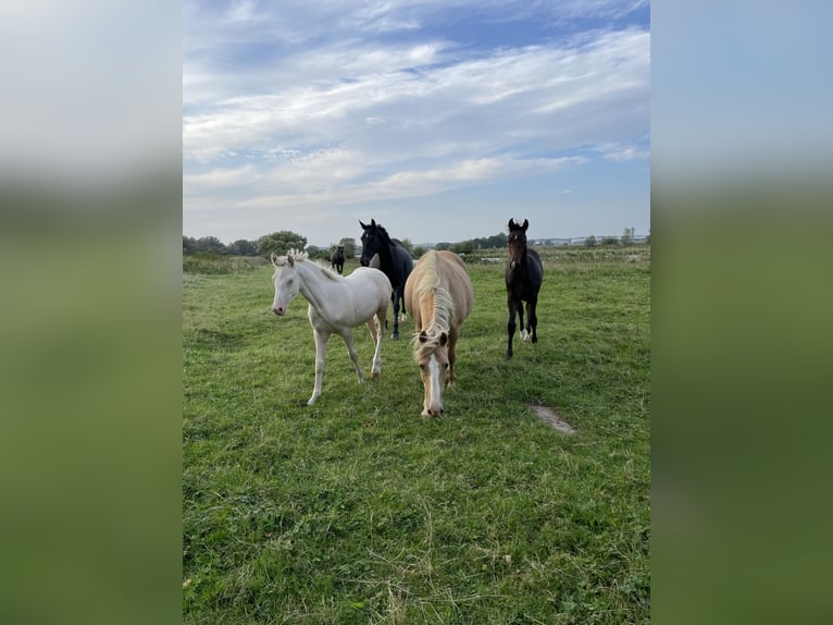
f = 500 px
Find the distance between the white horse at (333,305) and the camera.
415.8 cm
